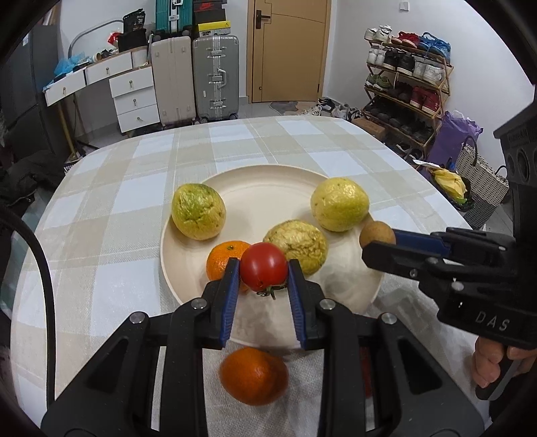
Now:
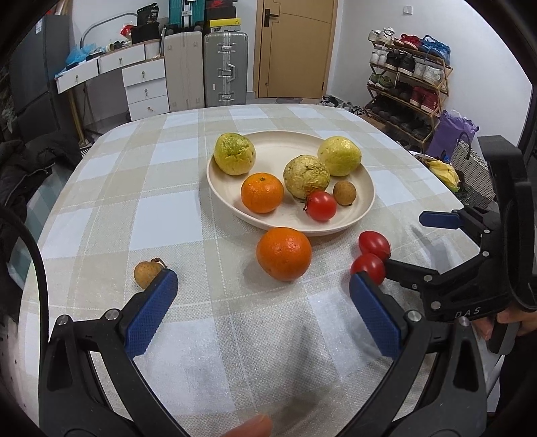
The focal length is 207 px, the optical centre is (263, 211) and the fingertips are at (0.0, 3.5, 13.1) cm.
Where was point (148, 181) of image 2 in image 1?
[108, 239]
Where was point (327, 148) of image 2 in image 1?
[323, 198]
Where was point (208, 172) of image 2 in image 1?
[163, 240]
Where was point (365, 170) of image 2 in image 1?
[373, 220]
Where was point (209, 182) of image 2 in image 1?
[162, 259]
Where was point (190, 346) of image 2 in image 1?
out of view
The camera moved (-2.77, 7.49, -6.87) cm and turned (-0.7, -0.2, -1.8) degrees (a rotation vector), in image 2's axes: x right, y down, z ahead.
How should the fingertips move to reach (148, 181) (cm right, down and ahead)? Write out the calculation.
In image 1: (108, 239)
Lens distortion: too large to triangulate
Depth by eye ~ 28.2 cm
Right of the camera ~ -17.7 cm
Down from the camera ~ -4.5 cm
From the fingertips = (right, down, depth) - fingertips = (-17.7, -4.5, 28.2) - (0.0, 3.5, 13.1) = (-17.7, -8.0, 15.1) cm
Between the fingers? no
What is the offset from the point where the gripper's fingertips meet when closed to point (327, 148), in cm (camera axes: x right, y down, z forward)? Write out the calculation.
In image 1: (323, 198)
Lens distortion: too large to triangulate
Depth by eye ~ 27.7 cm
Right of the camera ~ 9.1 cm
Down from the camera ~ -9.0 cm
From the fingertips = (right, down, depth) - fingertips = (9.1, -9.0, 27.7) - (0.0, 3.5, 13.1) = (9.1, -12.5, 14.6) cm
Between the fingers? no
